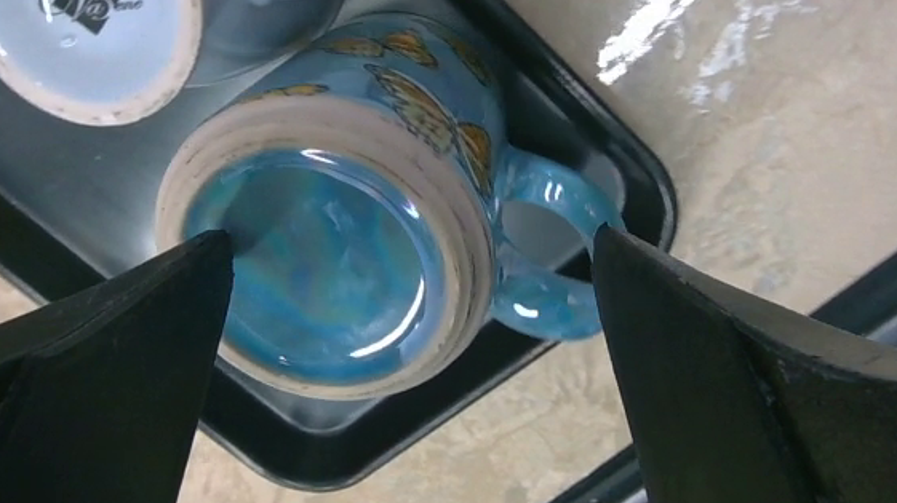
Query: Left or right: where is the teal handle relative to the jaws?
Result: Right
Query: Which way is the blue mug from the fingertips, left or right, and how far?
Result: 9 mm left
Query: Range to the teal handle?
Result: ~173 mm
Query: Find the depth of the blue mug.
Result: ~128 mm
